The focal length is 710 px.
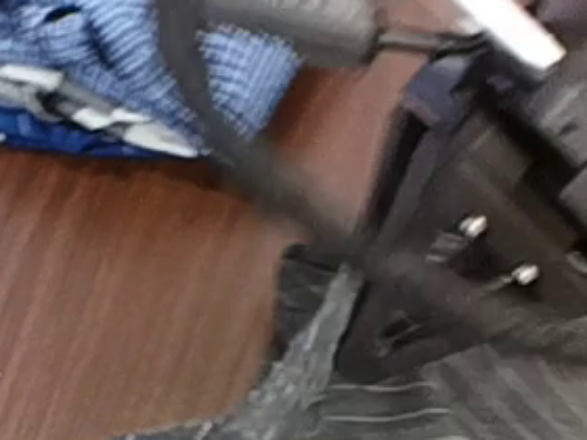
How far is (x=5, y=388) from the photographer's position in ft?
1.025

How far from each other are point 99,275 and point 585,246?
24.5 cm

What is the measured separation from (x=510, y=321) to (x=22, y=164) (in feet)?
1.003

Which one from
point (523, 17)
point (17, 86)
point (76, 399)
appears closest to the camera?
point (523, 17)

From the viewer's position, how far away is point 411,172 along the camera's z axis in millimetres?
201

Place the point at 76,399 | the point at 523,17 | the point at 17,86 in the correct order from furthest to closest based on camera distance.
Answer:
1. the point at 17,86
2. the point at 76,399
3. the point at 523,17

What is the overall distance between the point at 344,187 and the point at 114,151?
13.0cm

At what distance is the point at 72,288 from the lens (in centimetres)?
34.4

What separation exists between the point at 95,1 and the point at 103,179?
0.108 metres

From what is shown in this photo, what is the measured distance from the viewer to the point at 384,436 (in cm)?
28.2

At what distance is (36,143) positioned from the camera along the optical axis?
391 mm

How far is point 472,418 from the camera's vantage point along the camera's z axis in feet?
0.924

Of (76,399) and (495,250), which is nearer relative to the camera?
(495,250)

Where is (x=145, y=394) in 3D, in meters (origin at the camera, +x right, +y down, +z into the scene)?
(-0.067, 0.080, 0.310)

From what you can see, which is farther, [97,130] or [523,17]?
[97,130]

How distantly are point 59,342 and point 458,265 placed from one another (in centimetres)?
21.5

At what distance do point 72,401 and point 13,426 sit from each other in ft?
0.102

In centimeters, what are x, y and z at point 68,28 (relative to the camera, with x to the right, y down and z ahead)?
(-10.1, -9.0, 30.4)

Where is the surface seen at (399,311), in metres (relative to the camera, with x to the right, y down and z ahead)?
(0.030, 0.025, 0.197)

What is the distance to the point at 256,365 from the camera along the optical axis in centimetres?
31.8

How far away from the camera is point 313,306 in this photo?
0.954 feet

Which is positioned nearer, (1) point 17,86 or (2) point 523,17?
(2) point 523,17

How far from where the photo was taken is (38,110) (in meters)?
0.350
